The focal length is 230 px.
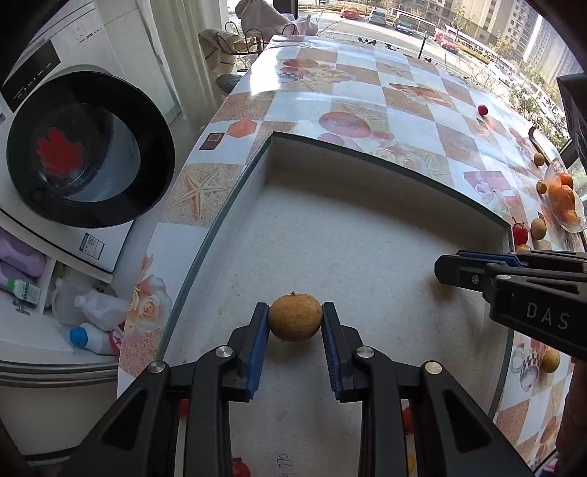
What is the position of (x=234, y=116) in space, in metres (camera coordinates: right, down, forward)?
(-0.066, -0.146, 0.207)

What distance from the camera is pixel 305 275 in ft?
0.469

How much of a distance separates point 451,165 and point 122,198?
2.283 ft

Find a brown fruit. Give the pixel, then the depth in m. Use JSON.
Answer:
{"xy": [295, 317], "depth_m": 0.105}

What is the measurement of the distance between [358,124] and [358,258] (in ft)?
0.484

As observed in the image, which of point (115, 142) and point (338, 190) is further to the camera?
point (115, 142)

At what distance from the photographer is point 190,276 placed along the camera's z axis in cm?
11.1

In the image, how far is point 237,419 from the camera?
0.108 metres

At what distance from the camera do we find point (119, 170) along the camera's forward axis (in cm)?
46.1

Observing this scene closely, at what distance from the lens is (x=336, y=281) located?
0.462 ft

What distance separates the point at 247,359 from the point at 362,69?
1.262ft

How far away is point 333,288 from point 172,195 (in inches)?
6.03

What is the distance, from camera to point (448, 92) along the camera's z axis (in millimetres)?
247

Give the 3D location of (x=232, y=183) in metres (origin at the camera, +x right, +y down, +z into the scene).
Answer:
(-0.051, -0.055, 0.174)

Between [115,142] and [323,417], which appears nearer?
[323,417]

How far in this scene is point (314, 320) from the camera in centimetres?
10.7

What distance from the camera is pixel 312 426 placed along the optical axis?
0.106 metres

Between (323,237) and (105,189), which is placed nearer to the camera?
(323,237)
